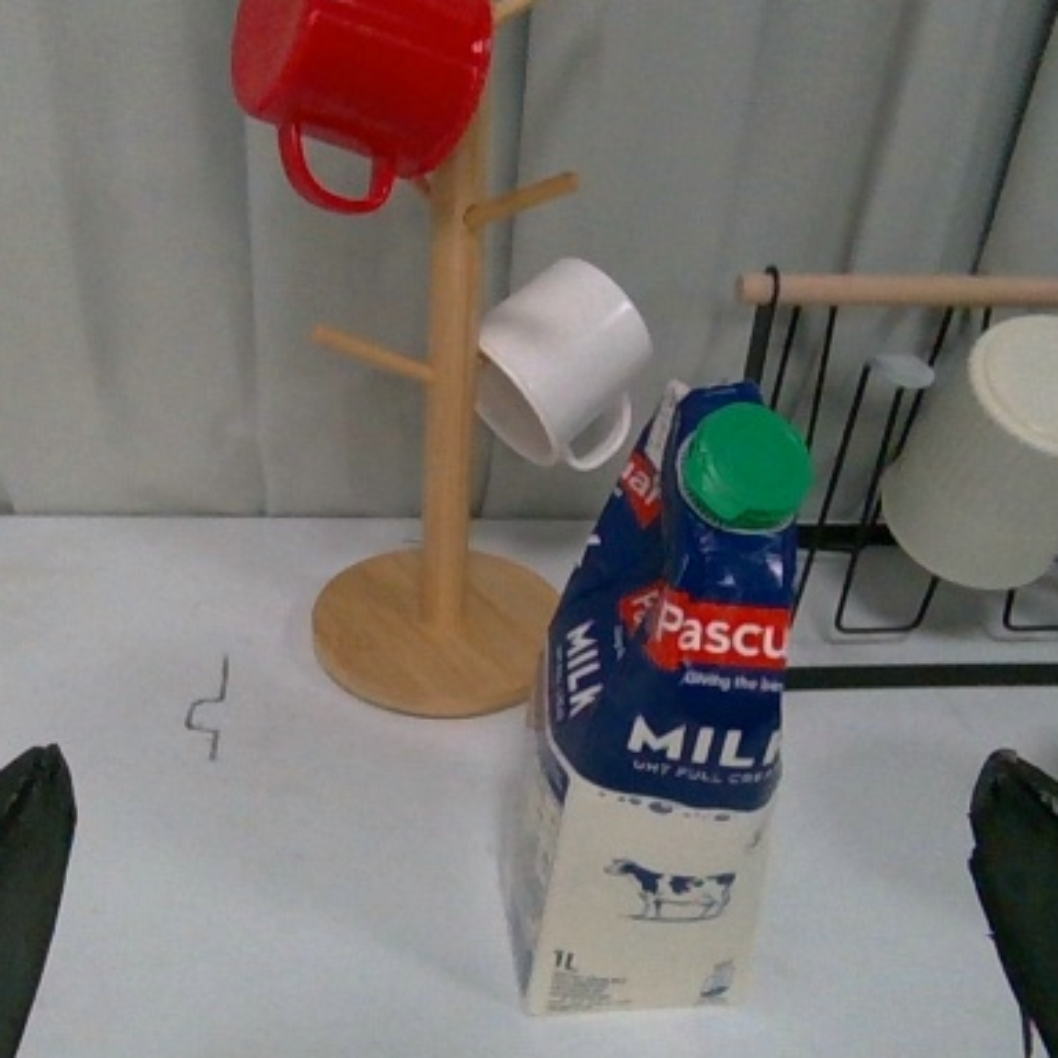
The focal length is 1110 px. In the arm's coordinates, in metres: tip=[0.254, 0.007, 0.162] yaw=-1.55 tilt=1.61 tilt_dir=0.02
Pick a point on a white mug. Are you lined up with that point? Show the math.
White mug: at (1029, 433)
Going straight down, the gripper lands: below the picture
Offset right in the picture ≈ 0.232 m
Offset up in the picture ≈ 0.303 m
Picture right, in the arm's axes = (cos(yaw), sin(yaw)) = (cos(-1.55), sin(-1.55)) = (0.021, -1.000)
Picture up, in the arm's axes = (-sin(yaw), cos(yaw)) = (1.000, 0.021)
Move = offset right × picture right + offset up × picture up = 0.232 × (0.021, -1.000) + 0.303 × (1.000, 0.021) = (0.308, -0.226) m
New position = tip + move = (0.254, 0.007) + (0.308, -0.226) = (0.562, -0.219) m
Distance to move = √(0.308² + (-0.226)²) = 0.382 m
Lined up (within 0.02 m)? 0.382 ≥ 0.02, so no
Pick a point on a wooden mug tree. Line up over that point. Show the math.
Wooden mug tree: at (431, 632)
Going straight down, the gripper lands: below the picture
Offset right in the picture ≈ 0.012 m
Offset up in the picture ≈ 0.359 m
Picture right, in the arm's axes = (cos(yaw), sin(yaw)) = (cos(-1.55), sin(-1.55)) = (0.021, -1.000)
Picture up, in the arm's axes = (-sin(yaw), cos(yaw)) = (1.000, 0.021)
Move = offset right × picture right + offset up × picture up = 0.012 × (0.021, -1.000) + 0.359 × (1.000, 0.021) = (0.359, -0.004) m
New position = tip + move = (0.254, 0.007) + (0.359, -0.004) = (0.613, 0.003) m
Distance to move = √(0.359² + (-0.004)²) = 0.359 m
Lined up already (within 0.02 m)? 0.359 ≥ 0.02, so no
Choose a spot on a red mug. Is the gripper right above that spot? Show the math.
Red mug: at (362, 48)
Going straight down, the gripper lands: below the picture
Offset right in the picture ≈ -0.024 m
Offset up in the picture ≈ 0.308 m
Picture right, in the arm's axes = (cos(yaw), sin(yaw)) = (cos(-1.55), sin(-1.55)) = (0.021, -1.000)
Picture up, in the arm's axes = (-sin(yaw), cos(yaw)) = (1.000, 0.021)
Move = offset right × picture right + offset up × picture up = -0.024 × (0.021, -1.000) + 0.308 × (1.000, 0.021) = (0.307, 0.030) m
New position = tip + move = (0.254, 0.007) + (0.307, 0.030) = (0.561, 0.037) m
Distance to move = √(0.307² + 0.030²) = 0.308 m
Lined up (within 0.02 m)? 0.308 ≥ 0.02, so no
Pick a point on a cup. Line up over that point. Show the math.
Cup: at (563, 345)
Going straight down, the gripper lands: below the picture
Offset right in the picture ≈ 0.062 m
Offset up in the picture ≈ 0.367 m
Picture right, in the arm's axes = (cos(yaw), sin(yaw)) = (cos(-1.55), sin(-1.55)) = (0.021, -1.000)
Picture up, in the arm's axes = (-sin(yaw), cos(yaw)) = (1.000, 0.021)
Move = offset right × picture right + offset up × picture up = 0.062 × (0.021, -1.000) + 0.367 × (1.000, 0.021) = (0.368, -0.054) m
New position = tip + move = (0.254, 0.007) + (0.368, -0.054) = (0.622, -0.047) m
Distance to move = √(0.368² + (-0.054)²) = 0.372 m
Lined up already (within 0.02 m)? 0.372 ≥ 0.02, so no
